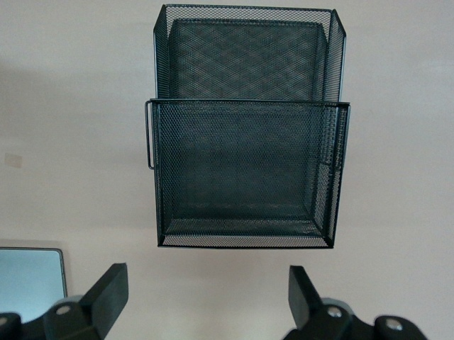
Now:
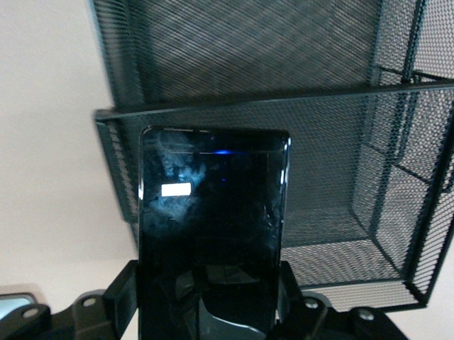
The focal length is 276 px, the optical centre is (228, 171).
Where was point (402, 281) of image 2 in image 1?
[323, 237]
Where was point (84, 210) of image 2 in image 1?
[114, 185]
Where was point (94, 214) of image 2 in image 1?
[121, 188]
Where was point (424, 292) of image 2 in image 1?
[332, 238]
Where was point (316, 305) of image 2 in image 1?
on the gripper
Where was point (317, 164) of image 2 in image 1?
[278, 168]
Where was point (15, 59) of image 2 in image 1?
[98, 82]
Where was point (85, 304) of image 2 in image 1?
on the gripper
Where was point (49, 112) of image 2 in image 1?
[108, 114]
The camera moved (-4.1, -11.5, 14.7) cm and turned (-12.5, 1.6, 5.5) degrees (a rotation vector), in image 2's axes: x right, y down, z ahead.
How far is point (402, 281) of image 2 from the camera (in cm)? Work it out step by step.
Same point in image 1: (323, 237)
Lens distortion: small
Corrected for the turn = (323, 237) rotated by (12.5, -1.6, -5.5) degrees = (315, 167)
Parallax in y = 167 - 281 = -114 px
Pixels from centre = 167 - 171 = -4 px
Depth = (focal length * move down - pixels from centre * move ahead) / parallax = (276 * (-11.5) - (-4) * 14.7) / (-114) = (-3174 - (-58.8)) / (-114) = -3115.2 / (-114) = 27.3 cm
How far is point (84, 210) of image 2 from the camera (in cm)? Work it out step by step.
Same point in image 1: (114, 185)
Lens distortion: small
Corrected for the turn = (114, 185) rotated by (12.5, -1.6, -5.5) degrees = (103, 136)
Parallax in y = 136 - 210 = -74 px
Pixels from centre = 136 - 171 = -35 px
Depth = (focal length * move down - pixels from centre * move ahead) / parallax = (276 * (-11.5) - (-35) * 14.7) / (-74) = (-3174 - (-514.5)) / (-74) = -2659.5 / (-74) = 35.9 cm
